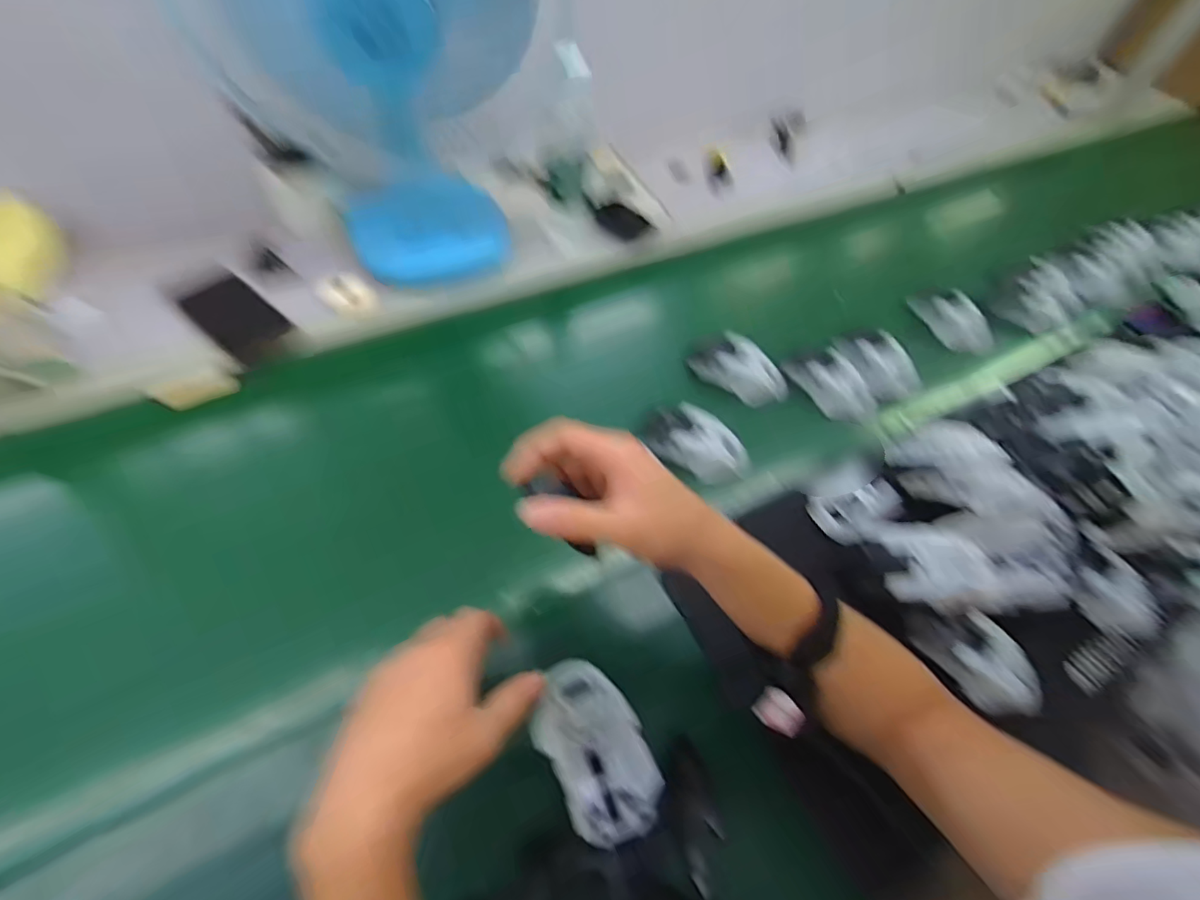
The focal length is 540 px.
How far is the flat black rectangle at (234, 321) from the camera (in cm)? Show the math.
Opposite edges: (198, 285), (278, 354)
Actual size ≈ 12.9 cm
Size in the image = sqrt((278 - 198)^2 + (354 - 285)^2) = 106 px
Depth = focal length * actual size / size in the image = 540 * 12.9 / 106 = 65.7 cm
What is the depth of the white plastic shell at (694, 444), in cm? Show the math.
Opposite edges: (650, 415), (746, 473)
Actual size ≈ 11.9 cm
Size in the image = sqrt((746 - 650)^2 + (473 - 415)^2) = 112 px
Depth = focal length * actual size / size in the image = 540 * 11.9 / 112 = 57.4 cm
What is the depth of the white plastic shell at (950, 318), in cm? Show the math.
Opposite edges: (930, 294), (984, 353)
Actual size ≈ 11.1 cm
Size in the image = sqrt((984 - 930)^2 + (353 - 294)^2) = 80 px
Depth = focal length * actual size / size in the image = 540 * 11.1 / 80 = 74.9 cm
